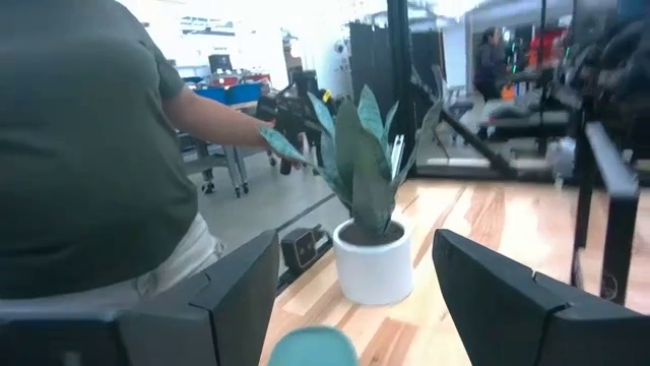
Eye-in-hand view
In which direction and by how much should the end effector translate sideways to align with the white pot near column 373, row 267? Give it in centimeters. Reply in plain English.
Compared with the fingertips, the white pot near column 373, row 267 sits off to the side by 4.1 centimeters right.
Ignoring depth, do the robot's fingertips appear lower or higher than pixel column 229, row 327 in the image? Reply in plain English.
In the image, the robot's fingertips appear higher than pixel column 229, row 327.
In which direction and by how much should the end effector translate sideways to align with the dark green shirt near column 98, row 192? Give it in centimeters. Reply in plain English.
Compared with the fingertips, the dark green shirt near column 98, row 192 sits off to the side by 29.6 centimeters left.
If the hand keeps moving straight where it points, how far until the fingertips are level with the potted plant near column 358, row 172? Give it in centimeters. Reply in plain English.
The fingertips would draw even with the potted plant near column 358, row 172 after a forward move of 21.1 centimeters.
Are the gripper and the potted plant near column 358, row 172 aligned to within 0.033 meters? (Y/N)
N.
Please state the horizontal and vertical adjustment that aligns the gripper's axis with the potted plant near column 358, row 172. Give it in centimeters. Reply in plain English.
The sideways and vertical offset from the gripper's axis to the potted plant near column 358, row 172 is 2.0 centimeters right and 4.6 centimeters down.
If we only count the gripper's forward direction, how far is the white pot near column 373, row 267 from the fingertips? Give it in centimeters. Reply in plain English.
The fingertips would draw even with the white pot near column 373, row 267 after a forward move of 21.4 centimeters.
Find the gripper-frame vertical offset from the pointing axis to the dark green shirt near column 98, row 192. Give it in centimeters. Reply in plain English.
The up/down move of the end effector in its own frame that lines it up with the dark green shirt near column 98, row 192 is 9.7 centimeters down.
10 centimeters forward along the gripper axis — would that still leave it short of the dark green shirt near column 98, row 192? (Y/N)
Y.
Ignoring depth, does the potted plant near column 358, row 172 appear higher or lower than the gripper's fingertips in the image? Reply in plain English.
In the image, the potted plant near column 358, row 172 appears higher than the gripper's fingertips.
